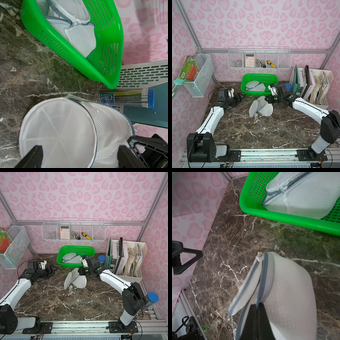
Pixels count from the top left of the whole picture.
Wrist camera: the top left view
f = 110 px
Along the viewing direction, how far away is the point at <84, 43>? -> Roughly 326 mm.
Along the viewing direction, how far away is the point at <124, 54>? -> Roughly 714 mm.
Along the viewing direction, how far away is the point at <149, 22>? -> Roughly 479 mm.
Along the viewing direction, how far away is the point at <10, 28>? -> Roughly 218 mm.
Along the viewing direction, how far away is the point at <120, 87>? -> Roughly 529 mm.
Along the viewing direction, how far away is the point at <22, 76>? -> Roughly 231 mm.
